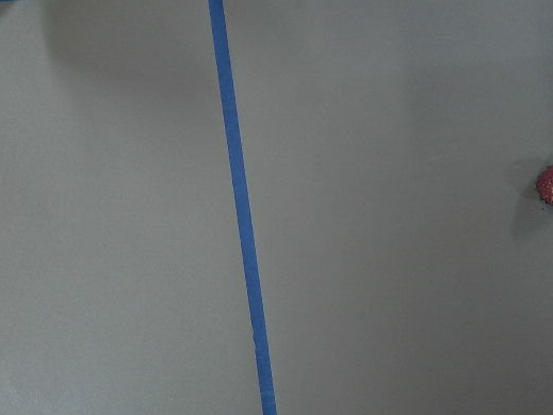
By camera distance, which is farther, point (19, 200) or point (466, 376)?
point (466, 376)

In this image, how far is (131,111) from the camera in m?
0.345

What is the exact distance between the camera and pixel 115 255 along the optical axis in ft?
1.147

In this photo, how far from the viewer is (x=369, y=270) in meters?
0.359

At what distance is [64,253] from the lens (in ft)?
1.142

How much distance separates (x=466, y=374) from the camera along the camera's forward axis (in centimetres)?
36.7

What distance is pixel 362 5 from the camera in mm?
348

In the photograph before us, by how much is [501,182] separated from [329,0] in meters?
0.182

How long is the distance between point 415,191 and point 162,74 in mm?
197

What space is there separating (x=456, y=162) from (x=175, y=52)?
0.706 feet

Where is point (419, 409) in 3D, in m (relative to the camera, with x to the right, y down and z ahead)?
(0.106, 0.150, 0.367)

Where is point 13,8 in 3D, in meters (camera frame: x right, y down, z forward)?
(-0.177, -0.134, 0.337)

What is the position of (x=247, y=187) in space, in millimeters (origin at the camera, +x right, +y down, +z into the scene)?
(-20, -14, 352)

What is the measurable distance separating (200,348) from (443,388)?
18.2 centimetres

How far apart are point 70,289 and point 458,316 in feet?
0.913

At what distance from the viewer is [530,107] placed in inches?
14.08

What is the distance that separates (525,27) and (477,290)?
0.648 ft

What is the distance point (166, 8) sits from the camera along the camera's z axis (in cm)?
34.2

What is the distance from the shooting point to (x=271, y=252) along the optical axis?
35.5 centimetres
